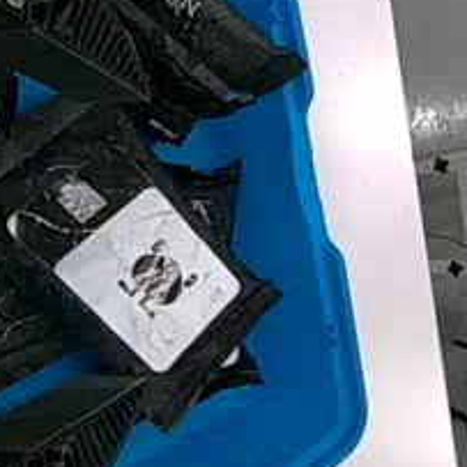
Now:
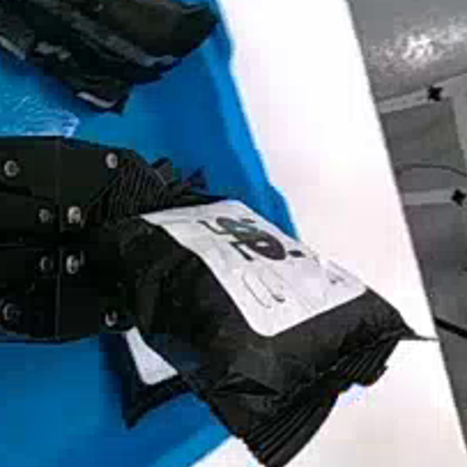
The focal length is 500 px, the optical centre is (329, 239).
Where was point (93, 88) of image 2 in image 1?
[164, 117]
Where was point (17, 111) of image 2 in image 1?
hidden
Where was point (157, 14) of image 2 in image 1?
[251, 51]
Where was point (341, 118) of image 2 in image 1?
[383, 178]
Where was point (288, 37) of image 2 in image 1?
[344, 93]
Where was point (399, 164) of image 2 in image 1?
hidden
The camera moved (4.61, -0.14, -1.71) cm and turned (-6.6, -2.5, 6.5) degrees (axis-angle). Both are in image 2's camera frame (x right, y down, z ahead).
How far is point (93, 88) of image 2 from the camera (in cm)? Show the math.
In image 1: (164, 117)
Lens distortion: small
Corrected for the turn = (164, 117) rotated by (6.6, 2.5, -6.5) degrees = (167, 75)
Parallax in x = 167 - 93 = 74 px
Pixels from centre = 167 - 329 = -162 px
Depth = (focal length × move right - pixels from centre × move ahead) / parallax = (500 × 4.61 - (-162) × (-1.71)) / 74 = (2305 - 277.02) / 74 = 2027.98 / 74 = 27.4 cm
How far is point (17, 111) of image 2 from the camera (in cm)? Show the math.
In image 1: hidden, so can't triangulate
Depth ≈ 27.0 cm
